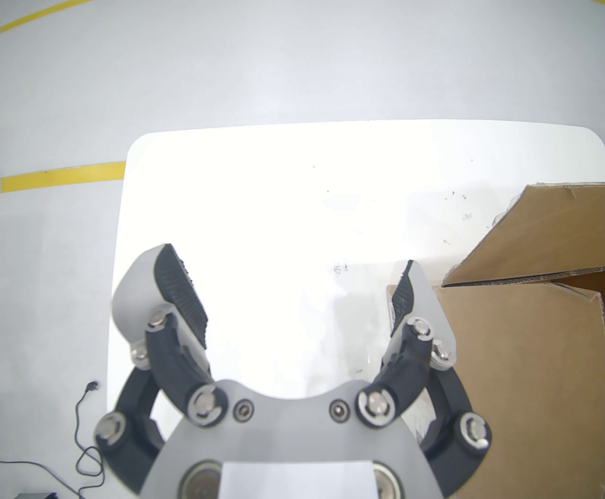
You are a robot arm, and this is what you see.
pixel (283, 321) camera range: 355 mm
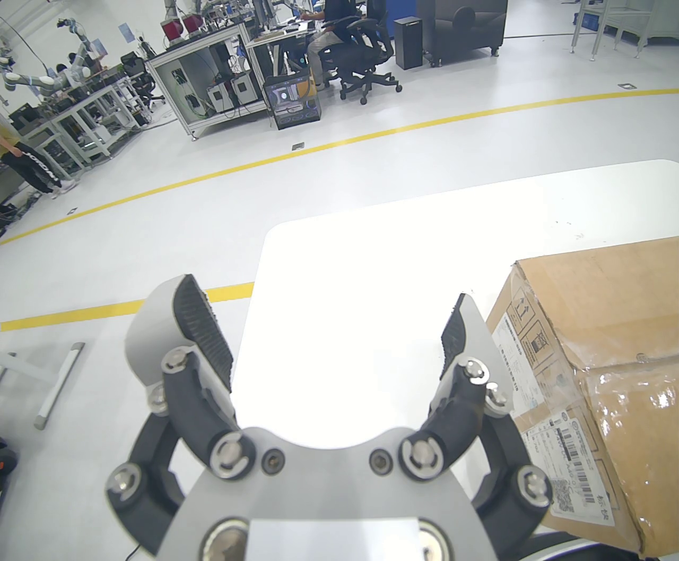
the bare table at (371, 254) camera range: 513 mm
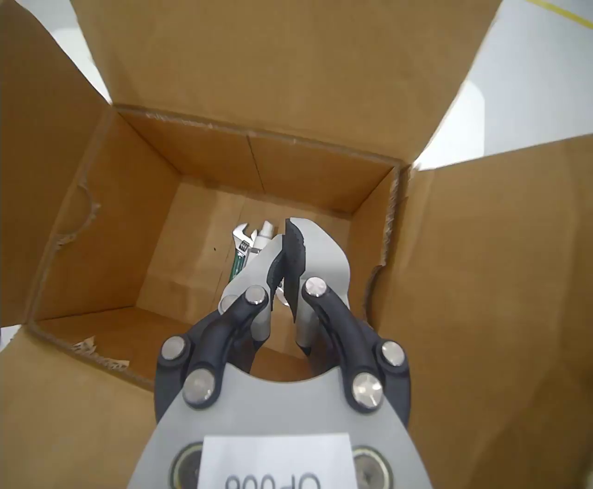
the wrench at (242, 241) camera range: 335 mm
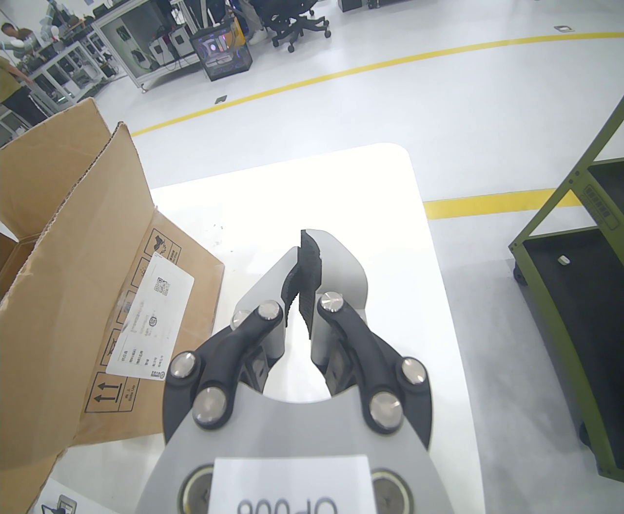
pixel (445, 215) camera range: 991 mm
